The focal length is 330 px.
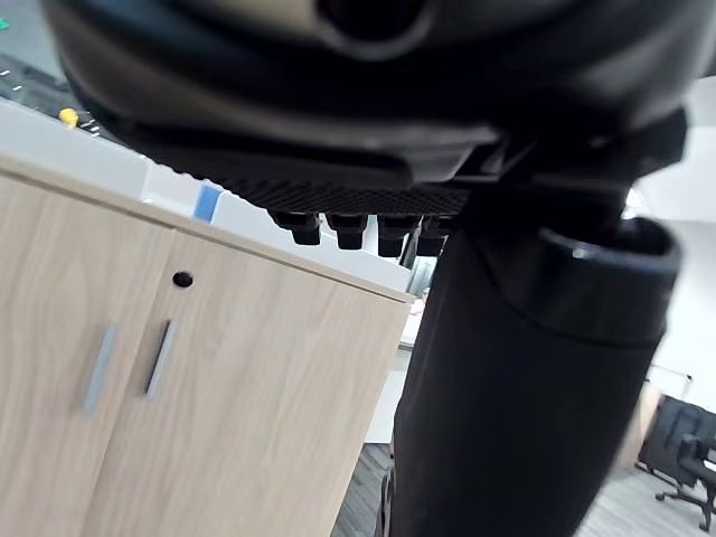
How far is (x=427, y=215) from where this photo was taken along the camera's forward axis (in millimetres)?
71

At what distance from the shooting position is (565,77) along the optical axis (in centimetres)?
3.8

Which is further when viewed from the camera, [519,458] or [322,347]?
[322,347]

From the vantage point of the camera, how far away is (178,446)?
1.488 feet

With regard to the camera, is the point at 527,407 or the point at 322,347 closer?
the point at 527,407

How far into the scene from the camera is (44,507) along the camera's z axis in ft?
1.228

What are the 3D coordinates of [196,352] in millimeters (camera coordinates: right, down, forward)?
(-231, 87, 436)

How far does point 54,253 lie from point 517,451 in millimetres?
444

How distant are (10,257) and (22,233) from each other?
2.6 centimetres

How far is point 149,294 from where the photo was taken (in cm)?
38.6

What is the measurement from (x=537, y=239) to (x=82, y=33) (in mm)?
65

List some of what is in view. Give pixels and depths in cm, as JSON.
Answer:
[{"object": "round keyhole", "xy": [181, 279], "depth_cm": 40.0}]

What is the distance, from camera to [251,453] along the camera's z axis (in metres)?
0.526

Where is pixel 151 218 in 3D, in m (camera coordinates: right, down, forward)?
(-0.246, -0.075, 0.371)

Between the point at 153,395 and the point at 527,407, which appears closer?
the point at 527,407

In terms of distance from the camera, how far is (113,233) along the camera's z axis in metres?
0.353

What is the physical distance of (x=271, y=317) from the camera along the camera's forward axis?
1.597 ft

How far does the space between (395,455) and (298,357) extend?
49.1 centimetres
